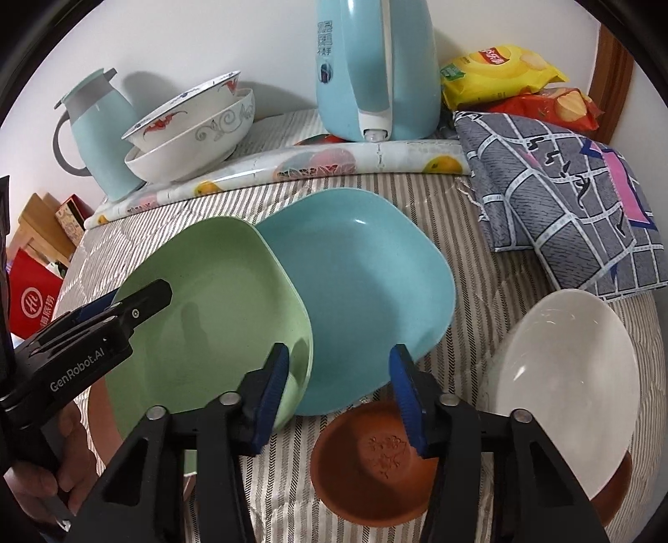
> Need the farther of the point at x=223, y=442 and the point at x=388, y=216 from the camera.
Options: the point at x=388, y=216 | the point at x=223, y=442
the point at x=388, y=216
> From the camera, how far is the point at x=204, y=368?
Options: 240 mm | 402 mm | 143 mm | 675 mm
143 mm
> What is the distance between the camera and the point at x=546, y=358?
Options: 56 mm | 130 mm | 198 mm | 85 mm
130 mm
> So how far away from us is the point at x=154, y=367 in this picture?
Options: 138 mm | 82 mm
138 mm
